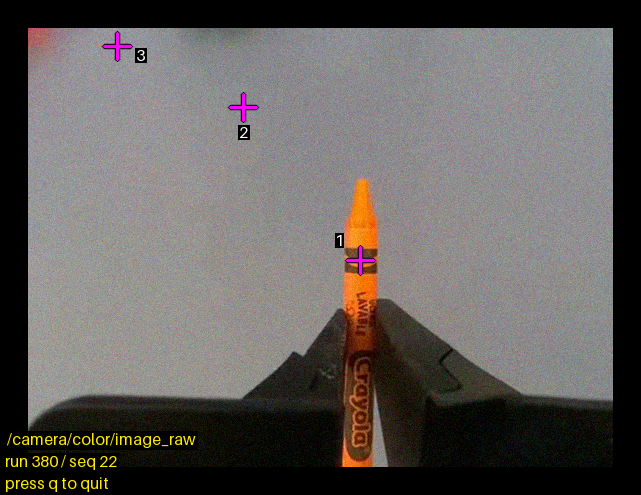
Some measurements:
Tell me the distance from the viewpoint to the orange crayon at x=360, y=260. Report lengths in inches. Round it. roughly 4 inches
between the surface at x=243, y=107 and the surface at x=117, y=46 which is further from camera the surface at x=117, y=46
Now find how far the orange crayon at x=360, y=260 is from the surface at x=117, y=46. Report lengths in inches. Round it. roughly 16 inches
